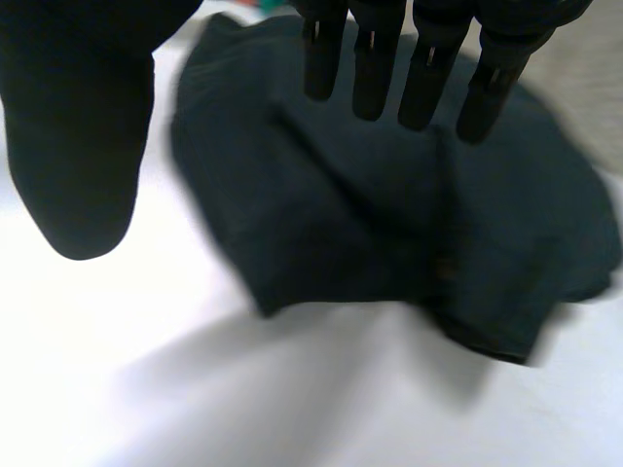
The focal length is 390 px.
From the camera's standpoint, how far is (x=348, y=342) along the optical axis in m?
0.224

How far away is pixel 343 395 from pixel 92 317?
5.17 inches

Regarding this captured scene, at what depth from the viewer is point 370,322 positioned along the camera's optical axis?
0.239 m

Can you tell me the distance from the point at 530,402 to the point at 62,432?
0.249m

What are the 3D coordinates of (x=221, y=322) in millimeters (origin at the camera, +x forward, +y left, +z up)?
(205, 46, -49)

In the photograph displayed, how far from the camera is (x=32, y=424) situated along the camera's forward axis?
0.495ft

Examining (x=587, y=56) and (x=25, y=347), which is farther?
(x=587, y=56)

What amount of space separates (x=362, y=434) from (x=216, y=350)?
0.274ft

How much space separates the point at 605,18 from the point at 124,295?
2.448 feet

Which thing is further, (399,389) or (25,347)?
(399,389)

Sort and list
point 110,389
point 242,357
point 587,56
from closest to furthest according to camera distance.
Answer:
point 110,389 < point 242,357 < point 587,56

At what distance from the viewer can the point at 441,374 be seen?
22.8 centimetres

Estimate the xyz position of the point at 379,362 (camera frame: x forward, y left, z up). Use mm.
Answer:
(221, -41, -76)

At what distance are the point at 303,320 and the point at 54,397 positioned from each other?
12.5 cm

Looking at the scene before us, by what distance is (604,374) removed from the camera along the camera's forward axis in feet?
0.888

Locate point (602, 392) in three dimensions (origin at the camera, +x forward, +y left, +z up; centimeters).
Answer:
(25.7, -19.9, -11.0)

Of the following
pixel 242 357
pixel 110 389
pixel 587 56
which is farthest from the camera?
pixel 587 56

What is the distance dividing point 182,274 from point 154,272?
15 millimetres

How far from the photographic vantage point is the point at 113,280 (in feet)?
0.657

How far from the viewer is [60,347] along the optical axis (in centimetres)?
17.3

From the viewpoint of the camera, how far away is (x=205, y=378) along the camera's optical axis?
184mm

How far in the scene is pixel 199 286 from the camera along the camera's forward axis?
213mm
